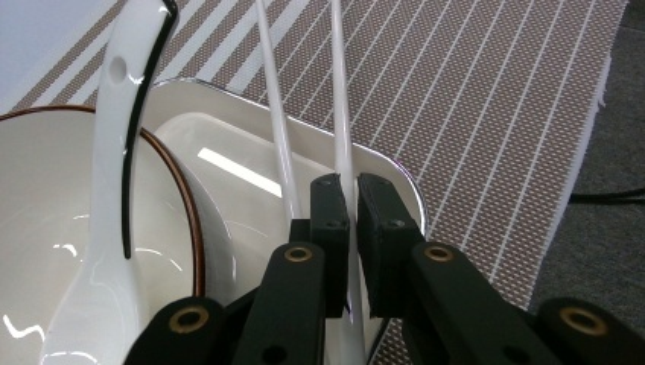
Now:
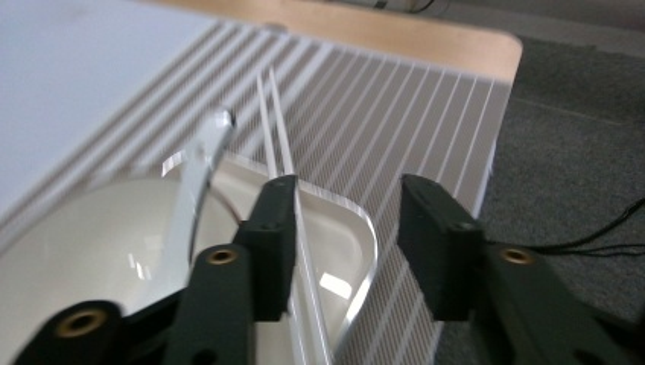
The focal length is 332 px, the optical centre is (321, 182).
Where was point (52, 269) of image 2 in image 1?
out of view
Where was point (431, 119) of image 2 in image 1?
[504, 25]
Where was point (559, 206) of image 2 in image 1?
[621, 149]
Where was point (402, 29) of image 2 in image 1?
out of view
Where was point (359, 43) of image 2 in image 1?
out of view
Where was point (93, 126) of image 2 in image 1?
[55, 54]
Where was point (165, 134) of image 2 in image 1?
hidden
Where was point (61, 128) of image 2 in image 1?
[18, 57]
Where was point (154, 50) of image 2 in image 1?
out of view
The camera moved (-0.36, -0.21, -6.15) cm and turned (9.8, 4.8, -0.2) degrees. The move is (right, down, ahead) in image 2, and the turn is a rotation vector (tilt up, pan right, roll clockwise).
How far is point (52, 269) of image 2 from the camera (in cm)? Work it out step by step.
Same point in image 1: out of view, so can't triangulate
Depth by eye ~ 15.0 cm
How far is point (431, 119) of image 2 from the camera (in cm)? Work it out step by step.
Same point in image 1: (504, 25)
Lens distortion: small
With the camera's turn undone = (504, 25) rotated by (-9.8, -4.8, 0.2) degrees = (460, 95)
Parallax in x = 460 - 431 = 29 px
Pixels from centre = 460 - 321 = 139 px
Depth = (focal length * move right - pixels from centre * move ahead) / parallax = (332 * (-0.36) - 139 * (-6.15)) / 29 = (-119.52 - (-854.85)) / 29 = 735.33 / 29 = 25.4 cm
